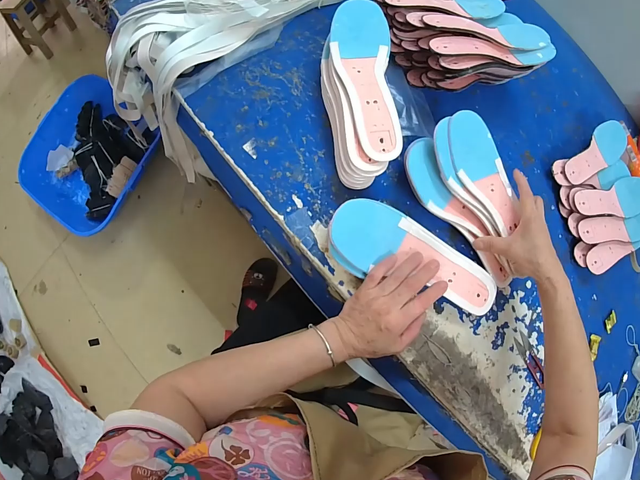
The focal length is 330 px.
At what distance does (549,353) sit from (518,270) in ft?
0.376

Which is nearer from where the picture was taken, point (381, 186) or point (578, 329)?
point (578, 329)

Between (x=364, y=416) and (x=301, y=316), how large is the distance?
47.3cm

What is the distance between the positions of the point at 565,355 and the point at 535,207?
19.6 centimetres

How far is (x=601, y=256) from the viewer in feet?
1.407

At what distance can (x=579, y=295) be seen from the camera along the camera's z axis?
0.454 metres

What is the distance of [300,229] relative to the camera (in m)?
0.419

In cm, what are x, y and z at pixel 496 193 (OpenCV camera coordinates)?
(24.0, -6.5, 40.4)

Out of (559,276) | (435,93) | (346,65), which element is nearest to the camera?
(559,276)

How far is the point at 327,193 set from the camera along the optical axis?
0.433 metres

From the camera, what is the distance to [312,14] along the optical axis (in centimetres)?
49.5

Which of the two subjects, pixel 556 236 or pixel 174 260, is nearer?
pixel 556 236

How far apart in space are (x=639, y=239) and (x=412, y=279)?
0.533 meters

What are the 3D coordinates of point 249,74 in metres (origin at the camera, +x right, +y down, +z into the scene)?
(-0.113, -0.254, 0.456)

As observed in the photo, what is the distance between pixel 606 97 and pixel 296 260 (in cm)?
89.1

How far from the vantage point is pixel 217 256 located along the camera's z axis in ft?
3.490

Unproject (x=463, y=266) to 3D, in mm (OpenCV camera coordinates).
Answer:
(181, 33, 391)

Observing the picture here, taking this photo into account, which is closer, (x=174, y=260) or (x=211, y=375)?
(x=211, y=375)

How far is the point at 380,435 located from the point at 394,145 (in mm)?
469

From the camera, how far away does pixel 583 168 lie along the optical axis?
1.493ft

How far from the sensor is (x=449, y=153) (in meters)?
0.383

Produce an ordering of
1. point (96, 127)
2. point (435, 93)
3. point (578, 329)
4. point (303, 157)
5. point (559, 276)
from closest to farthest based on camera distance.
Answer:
1. point (578, 329)
2. point (559, 276)
3. point (303, 157)
4. point (435, 93)
5. point (96, 127)

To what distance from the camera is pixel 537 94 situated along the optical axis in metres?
0.521
